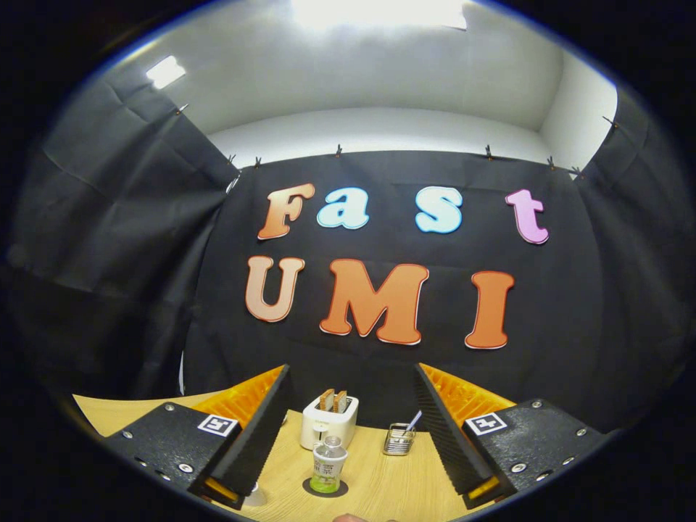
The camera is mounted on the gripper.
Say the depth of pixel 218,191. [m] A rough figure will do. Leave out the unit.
1.3
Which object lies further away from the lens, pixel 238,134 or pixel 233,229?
pixel 238,134
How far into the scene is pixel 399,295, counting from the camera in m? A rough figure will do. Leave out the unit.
0.7
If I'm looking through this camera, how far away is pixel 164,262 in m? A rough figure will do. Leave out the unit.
0.9
